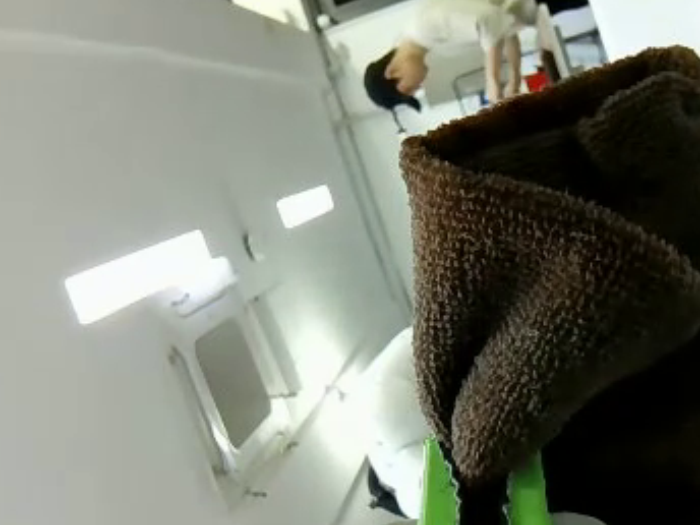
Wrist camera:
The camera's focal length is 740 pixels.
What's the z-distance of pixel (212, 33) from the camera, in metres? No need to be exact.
4.3
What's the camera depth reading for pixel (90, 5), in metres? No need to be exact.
3.1
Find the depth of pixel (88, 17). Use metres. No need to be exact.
3.1
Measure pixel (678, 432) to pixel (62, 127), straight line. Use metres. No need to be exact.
2.9
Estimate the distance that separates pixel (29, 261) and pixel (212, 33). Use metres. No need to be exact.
2.4
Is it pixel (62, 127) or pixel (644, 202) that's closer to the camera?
pixel (644, 202)
